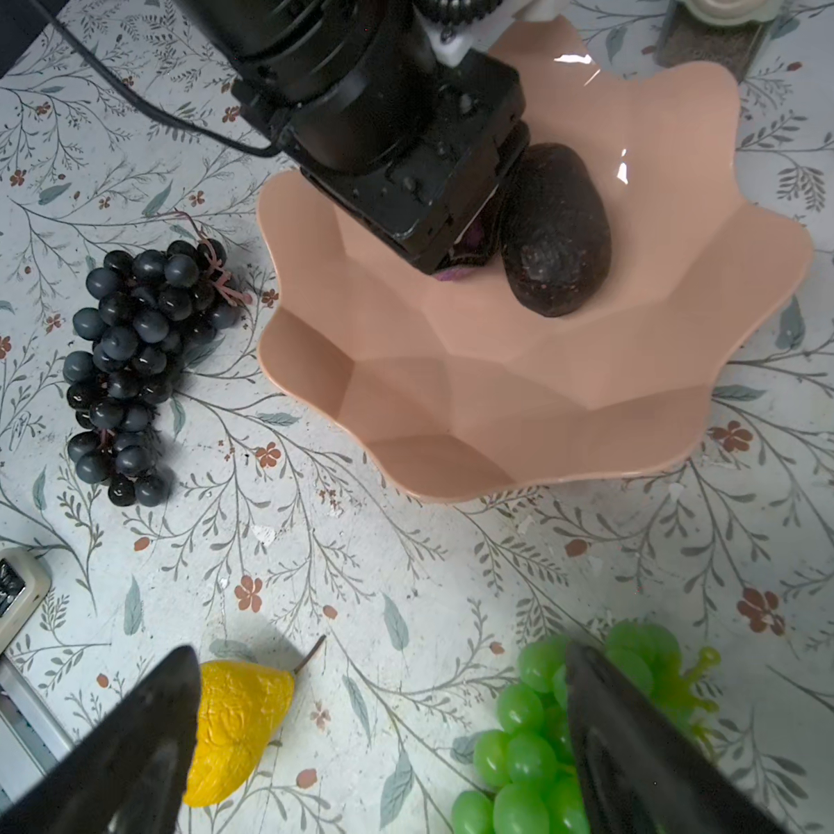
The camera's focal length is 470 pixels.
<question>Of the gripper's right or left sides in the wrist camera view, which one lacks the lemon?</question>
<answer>right</answer>
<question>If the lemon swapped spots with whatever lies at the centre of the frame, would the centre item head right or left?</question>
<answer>left</answer>
